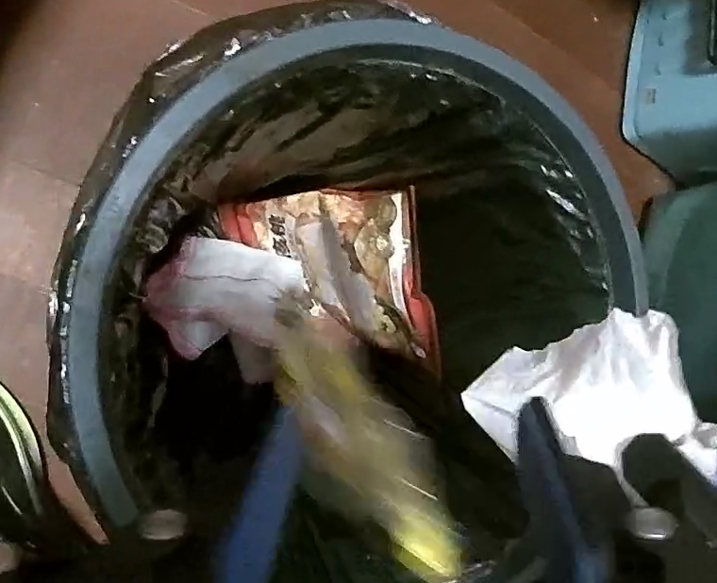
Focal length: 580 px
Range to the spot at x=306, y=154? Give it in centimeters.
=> 33
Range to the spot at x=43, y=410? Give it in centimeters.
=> 44
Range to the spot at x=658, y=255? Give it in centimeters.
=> 63
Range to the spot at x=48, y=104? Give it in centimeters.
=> 43
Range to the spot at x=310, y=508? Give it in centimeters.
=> 31
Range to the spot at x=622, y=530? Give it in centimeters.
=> 8
